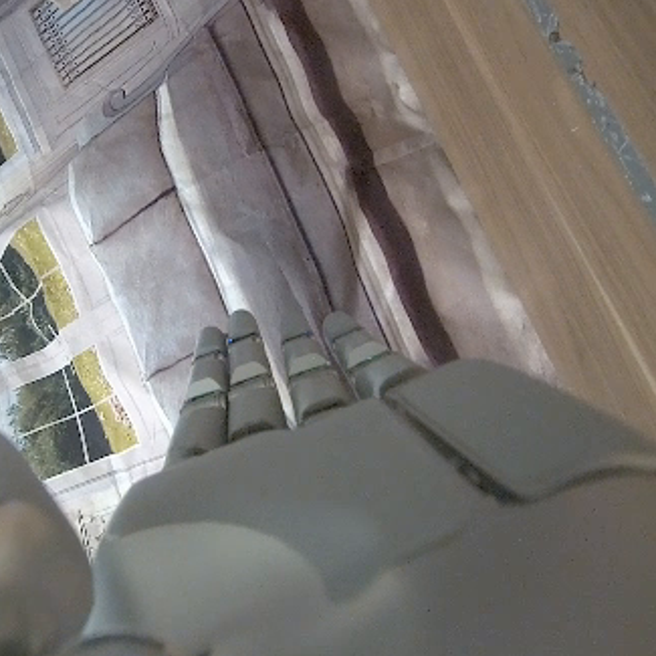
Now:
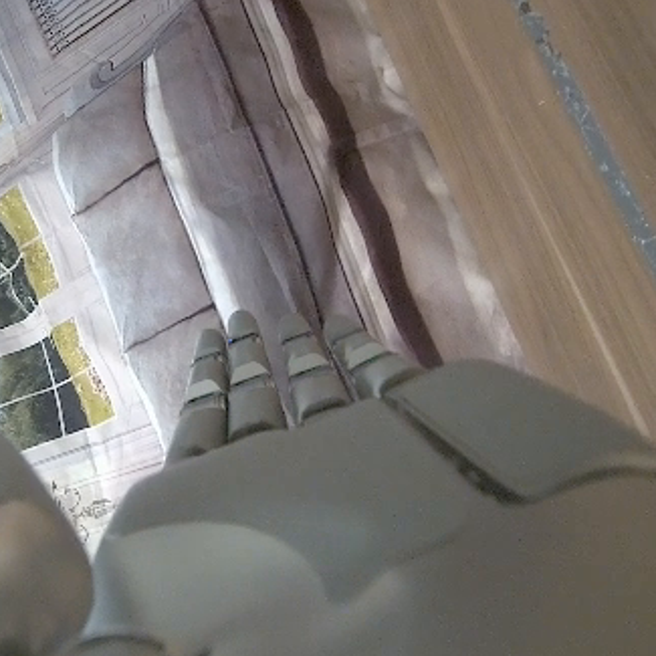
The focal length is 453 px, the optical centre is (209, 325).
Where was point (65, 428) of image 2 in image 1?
[89, 456]
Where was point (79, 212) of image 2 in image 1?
[97, 242]
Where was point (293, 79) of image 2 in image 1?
[307, 101]
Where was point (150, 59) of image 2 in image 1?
[162, 87]
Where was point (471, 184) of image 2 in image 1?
[496, 203]
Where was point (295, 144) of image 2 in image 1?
[312, 165]
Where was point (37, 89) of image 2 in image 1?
[50, 119]
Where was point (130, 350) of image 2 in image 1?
[152, 378]
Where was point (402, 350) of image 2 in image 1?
[426, 365]
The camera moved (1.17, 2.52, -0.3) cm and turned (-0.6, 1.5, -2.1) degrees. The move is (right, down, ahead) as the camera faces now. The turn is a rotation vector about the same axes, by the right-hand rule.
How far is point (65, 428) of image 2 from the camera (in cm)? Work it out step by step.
In image 1: (89, 456)
Lens distortion: small, but non-square pixels can throw off triangulation
Depth by eye ≈ 69.8 cm
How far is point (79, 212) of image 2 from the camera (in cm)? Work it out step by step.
In image 1: (97, 242)
Lens distortion: small, but non-square pixels can throw off triangulation
Depth by eye ≈ 61.8 cm
